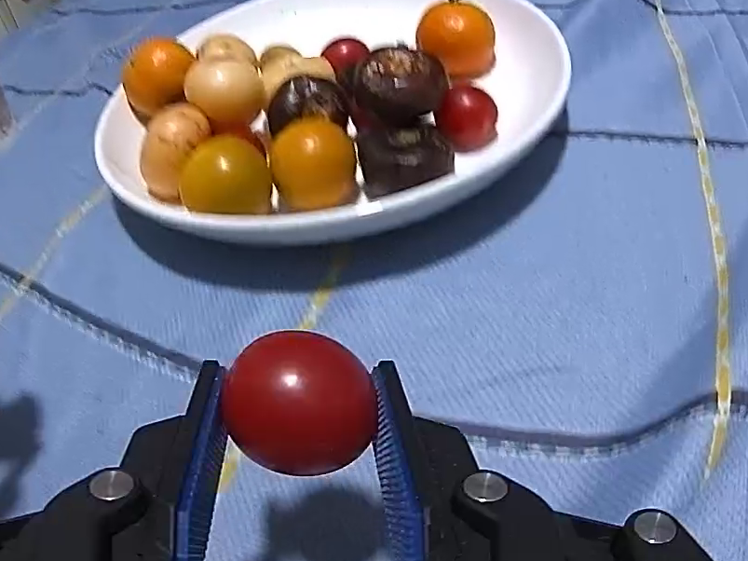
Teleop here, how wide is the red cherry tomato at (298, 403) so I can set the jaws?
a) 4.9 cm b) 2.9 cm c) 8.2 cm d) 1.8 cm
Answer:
b
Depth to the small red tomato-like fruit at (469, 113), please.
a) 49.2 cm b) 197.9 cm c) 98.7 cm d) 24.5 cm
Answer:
d
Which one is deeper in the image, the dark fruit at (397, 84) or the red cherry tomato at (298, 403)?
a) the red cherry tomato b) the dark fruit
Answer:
b
